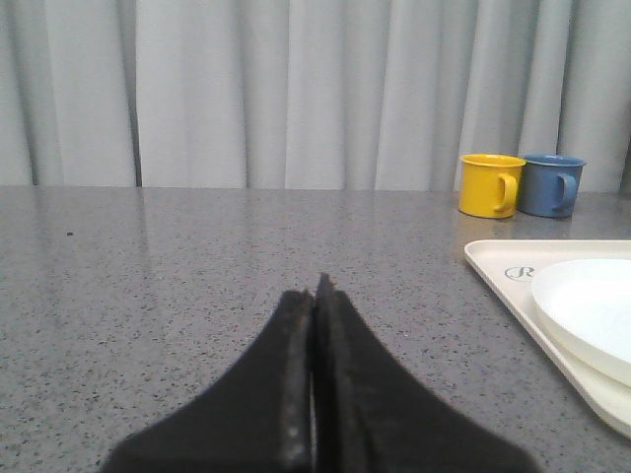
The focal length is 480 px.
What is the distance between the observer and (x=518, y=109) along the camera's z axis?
0.714m

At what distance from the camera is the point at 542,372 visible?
28.7 centimetres

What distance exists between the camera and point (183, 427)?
0.205 feet

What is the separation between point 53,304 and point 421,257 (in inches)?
12.34

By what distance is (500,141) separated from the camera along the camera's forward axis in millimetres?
712

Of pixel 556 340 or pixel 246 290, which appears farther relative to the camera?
pixel 246 290

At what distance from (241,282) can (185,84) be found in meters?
0.372

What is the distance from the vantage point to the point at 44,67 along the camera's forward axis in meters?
0.665

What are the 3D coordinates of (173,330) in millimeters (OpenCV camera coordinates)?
(-97, 78, 327)

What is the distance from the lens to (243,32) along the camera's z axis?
2.176 feet

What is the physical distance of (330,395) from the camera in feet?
0.275

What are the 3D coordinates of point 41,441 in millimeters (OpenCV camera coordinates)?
(-129, 107, 229)

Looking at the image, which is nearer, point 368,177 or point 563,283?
point 563,283

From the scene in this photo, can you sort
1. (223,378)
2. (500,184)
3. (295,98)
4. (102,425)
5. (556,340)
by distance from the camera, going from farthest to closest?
(295,98) → (500,184) → (556,340) → (102,425) → (223,378)

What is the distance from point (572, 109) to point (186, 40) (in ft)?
1.838

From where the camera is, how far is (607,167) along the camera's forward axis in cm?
72.8

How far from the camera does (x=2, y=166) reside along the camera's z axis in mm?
689

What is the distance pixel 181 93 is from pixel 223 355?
466mm

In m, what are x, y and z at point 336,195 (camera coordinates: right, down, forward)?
(0.029, -0.027, 0.694)

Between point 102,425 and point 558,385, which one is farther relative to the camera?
point 558,385

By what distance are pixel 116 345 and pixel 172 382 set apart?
59mm

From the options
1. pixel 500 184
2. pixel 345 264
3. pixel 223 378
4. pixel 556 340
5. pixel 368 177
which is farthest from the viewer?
pixel 368 177

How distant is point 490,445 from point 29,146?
780mm
